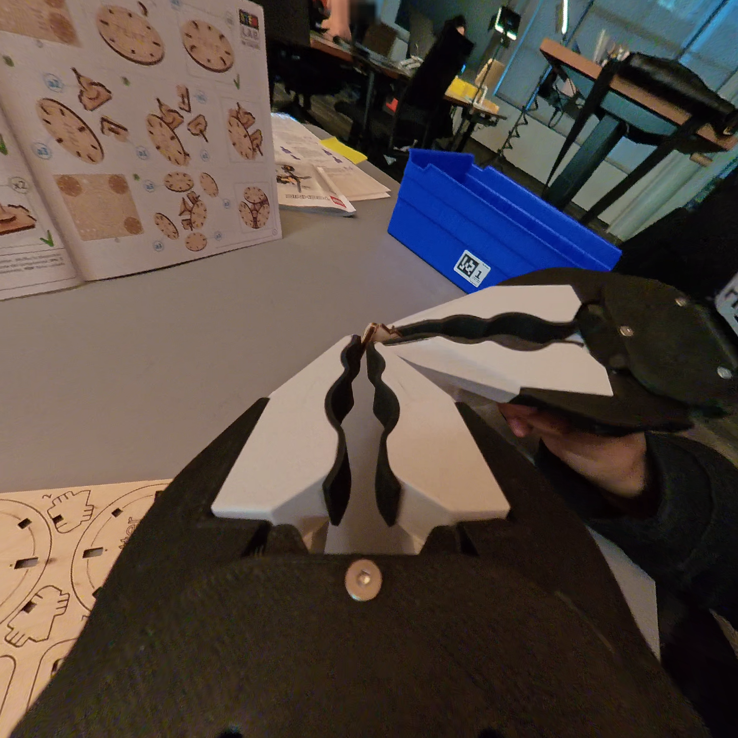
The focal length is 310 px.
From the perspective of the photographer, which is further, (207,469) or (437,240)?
(437,240)

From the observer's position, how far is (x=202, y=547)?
58 mm

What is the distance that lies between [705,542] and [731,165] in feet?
21.832

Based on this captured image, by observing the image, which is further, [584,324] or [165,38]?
[165,38]

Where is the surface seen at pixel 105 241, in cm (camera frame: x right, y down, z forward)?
(-18.2, -8.8, 21.4)

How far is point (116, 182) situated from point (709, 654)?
50.2 centimetres

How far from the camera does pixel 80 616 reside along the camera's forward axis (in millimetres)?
119

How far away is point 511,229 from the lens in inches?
13.47

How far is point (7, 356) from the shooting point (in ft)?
0.554

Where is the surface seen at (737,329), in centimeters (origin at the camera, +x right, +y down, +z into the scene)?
(16.9, -1.8, 14.2)

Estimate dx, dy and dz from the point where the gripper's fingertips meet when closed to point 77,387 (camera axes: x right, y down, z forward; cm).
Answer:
(-16.2, 2.5, 1.9)

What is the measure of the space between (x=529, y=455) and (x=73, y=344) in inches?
13.28

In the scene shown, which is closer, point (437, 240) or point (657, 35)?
point (437, 240)

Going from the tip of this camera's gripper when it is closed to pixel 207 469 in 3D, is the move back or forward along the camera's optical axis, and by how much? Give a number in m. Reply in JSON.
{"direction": "back", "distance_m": 0.080}

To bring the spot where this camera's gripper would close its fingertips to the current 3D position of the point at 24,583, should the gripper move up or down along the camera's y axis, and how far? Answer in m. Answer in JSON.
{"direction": "down", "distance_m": 0.097}

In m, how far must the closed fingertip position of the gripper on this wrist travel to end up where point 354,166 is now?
0.555

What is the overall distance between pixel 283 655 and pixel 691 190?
23.242ft

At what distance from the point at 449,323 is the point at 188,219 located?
235 mm

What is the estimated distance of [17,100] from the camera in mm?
163

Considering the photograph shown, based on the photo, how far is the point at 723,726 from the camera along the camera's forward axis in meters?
0.177

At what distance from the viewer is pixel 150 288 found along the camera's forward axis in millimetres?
233

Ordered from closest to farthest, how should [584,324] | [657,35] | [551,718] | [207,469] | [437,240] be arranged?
[551,718] → [207,469] → [584,324] → [437,240] → [657,35]

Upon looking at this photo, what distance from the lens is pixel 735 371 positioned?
13.8 centimetres

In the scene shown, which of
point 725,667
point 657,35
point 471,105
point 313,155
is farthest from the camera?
point 657,35

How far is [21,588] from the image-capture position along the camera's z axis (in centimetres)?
11.8

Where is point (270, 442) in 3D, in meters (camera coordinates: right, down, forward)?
(-0.025, 0.019, 0.080)

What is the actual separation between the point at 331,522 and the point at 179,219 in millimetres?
253
